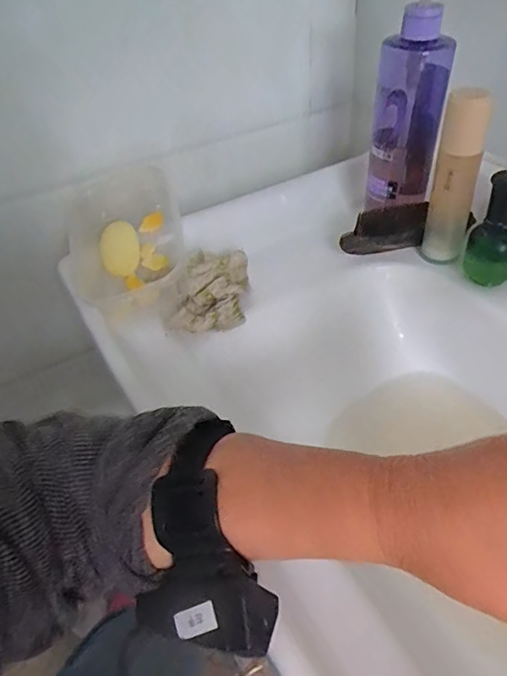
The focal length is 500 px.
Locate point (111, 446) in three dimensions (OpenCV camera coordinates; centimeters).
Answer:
(-7.6, 5.8, 26.9)

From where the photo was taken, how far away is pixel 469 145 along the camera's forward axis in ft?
1.51

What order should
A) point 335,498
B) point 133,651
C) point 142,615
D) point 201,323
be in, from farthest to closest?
point 133,651 → point 201,323 → point 142,615 → point 335,498

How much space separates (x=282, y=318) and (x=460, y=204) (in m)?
0.21

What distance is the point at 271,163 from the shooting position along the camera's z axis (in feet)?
2.33

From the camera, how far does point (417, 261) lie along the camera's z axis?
1.783 ft

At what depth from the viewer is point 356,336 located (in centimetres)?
55.6

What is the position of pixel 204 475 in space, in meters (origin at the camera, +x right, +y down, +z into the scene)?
(-0.025, 0.070, 0.257)

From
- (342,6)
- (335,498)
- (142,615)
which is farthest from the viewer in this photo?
(342,6)

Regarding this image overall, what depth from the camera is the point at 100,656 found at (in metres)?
0.54

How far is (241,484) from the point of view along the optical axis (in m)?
0.25

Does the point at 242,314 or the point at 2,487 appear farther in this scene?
the point at 242,314

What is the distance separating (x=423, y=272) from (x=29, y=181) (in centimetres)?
43.6

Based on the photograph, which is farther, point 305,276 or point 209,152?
point 209,152

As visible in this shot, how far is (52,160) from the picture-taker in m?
0.53

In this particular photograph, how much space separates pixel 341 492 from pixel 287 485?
0.03 metres

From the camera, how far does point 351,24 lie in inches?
25.49

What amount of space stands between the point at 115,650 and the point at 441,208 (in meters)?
0.58

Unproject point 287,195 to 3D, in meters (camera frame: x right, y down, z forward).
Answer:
(0.042, -0.173, 0.611)

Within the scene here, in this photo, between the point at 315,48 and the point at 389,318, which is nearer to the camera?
the point at 389,318

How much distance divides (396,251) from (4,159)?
406 millimetres

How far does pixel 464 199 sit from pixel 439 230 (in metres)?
0.04

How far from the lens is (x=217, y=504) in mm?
245
